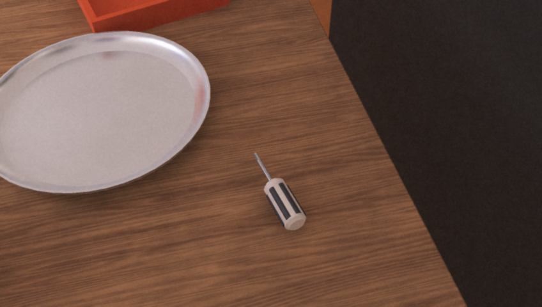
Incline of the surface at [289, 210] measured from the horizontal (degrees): 7
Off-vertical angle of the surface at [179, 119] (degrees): 90
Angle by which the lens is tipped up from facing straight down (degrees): 40
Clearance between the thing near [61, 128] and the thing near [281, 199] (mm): 64
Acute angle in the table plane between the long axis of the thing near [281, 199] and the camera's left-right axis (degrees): 65
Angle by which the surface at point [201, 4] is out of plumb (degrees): 0
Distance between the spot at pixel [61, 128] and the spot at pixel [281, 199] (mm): 264
